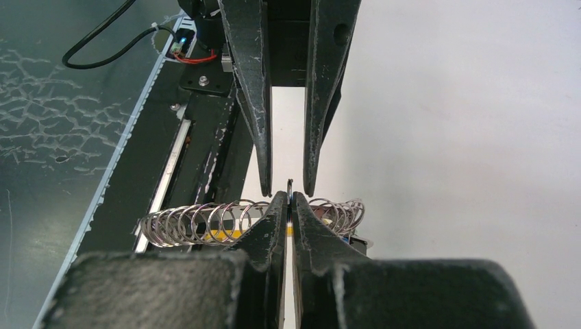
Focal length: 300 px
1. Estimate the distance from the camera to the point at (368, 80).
17.2 in
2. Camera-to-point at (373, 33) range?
18.9 in
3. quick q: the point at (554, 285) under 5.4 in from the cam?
no
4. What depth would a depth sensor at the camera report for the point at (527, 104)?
17.0 in
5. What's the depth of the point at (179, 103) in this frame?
15.7 in
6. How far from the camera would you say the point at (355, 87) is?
17.0 in
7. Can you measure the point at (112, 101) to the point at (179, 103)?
3.6 in
